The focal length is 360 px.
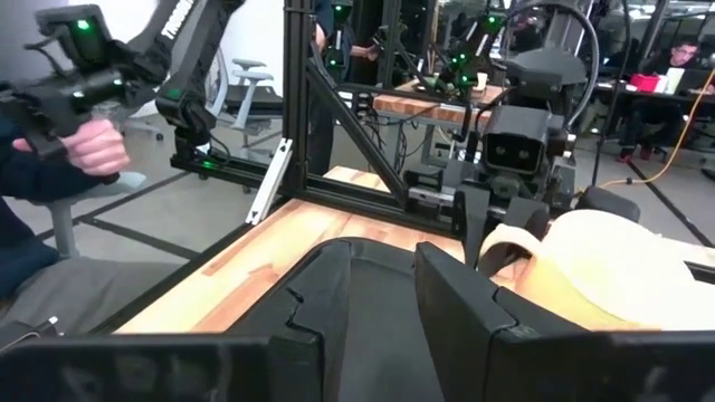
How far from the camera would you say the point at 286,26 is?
52.0cm

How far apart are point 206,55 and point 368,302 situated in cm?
53.0

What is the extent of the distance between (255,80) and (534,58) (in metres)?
2.600

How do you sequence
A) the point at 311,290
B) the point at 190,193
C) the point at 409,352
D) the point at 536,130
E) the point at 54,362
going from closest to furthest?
the point at 54,362 → the point at 311,290 → the point at 536,130 → the point at 409,352 → the point at 190,193

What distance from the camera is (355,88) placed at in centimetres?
170.7

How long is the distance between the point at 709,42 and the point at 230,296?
4.494m

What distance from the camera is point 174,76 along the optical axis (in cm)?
63.4

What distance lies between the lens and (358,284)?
0.448m

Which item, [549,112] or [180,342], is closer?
[180,342]

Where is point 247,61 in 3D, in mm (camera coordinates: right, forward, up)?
(-803, 2732, 1032)

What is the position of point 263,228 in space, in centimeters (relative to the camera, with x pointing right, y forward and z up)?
(-13.7, 54.9, -4.5)

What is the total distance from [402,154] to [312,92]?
1.243 meters

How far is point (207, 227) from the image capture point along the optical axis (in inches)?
82.21

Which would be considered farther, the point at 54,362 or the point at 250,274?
the point at 250,274

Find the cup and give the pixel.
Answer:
[610, 279]

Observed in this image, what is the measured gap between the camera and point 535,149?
0.275 m

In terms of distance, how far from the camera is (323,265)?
0.282 feet

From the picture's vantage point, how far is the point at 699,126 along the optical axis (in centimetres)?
359.0
